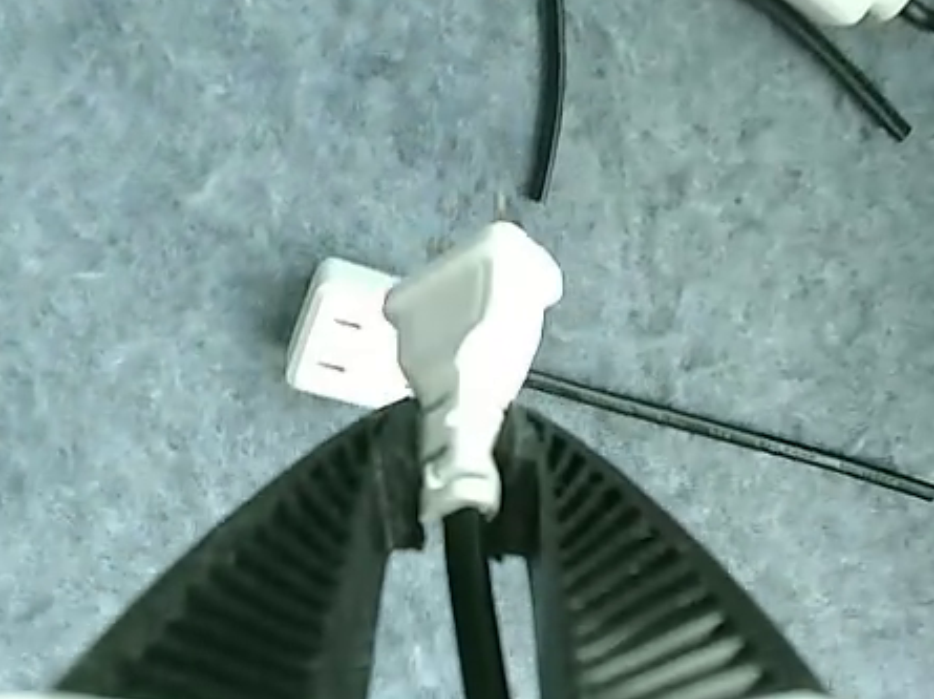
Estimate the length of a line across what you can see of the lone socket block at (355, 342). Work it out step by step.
Physical size ≈ 3.3 cm
Opposite edges: (341, 402), (374, 270)
Size in pixels = √((374 − 341)² + (402 − 270)²) = 136 px
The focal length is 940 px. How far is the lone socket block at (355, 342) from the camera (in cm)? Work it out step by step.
Depth = focal length × physical size / size in pixels = 940 × 3.3 / 136 = 22.8 cm
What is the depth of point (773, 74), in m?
0.241
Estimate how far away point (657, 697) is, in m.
0.080
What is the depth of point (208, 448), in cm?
24.6
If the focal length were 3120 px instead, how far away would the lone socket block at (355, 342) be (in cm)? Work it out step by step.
Depth = focal length × physical size / size in pixels = 3120 × 3.3 / 136 = 75.7 cm
